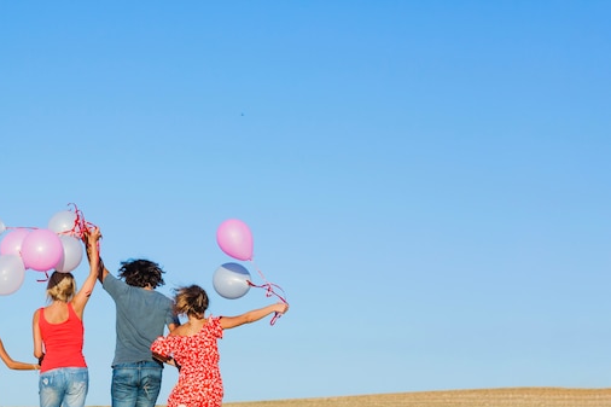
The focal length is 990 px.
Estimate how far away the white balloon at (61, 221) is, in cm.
1064.1
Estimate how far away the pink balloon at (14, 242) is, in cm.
1062.5
